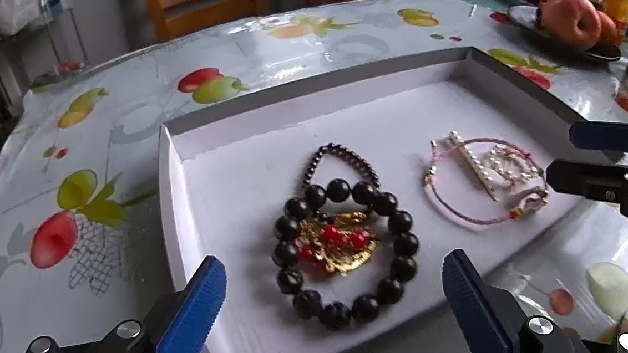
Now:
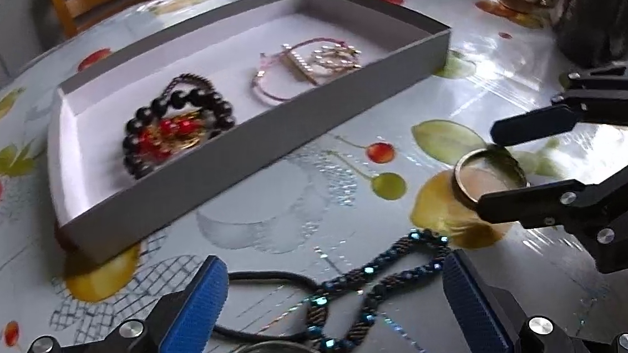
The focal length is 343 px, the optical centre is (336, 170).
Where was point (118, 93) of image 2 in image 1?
[241, 144]
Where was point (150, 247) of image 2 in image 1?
out of view
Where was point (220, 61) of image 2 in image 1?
[374, 134]
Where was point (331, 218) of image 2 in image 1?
out of view
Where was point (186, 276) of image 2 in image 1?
out of view
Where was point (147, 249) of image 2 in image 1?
out of view
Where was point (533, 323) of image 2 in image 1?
on the gripper
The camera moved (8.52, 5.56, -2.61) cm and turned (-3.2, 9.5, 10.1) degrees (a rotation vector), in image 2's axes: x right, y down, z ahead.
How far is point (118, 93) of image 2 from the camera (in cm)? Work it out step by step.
Match in image 1: (241, 144)
Lens distortion: too large to triangulate
Depth by eye ~ 26.8 cm
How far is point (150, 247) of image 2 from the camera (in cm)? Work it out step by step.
Match in image 1: out of view, so can't triangulate
Depth by eye ~ 16.1 cm
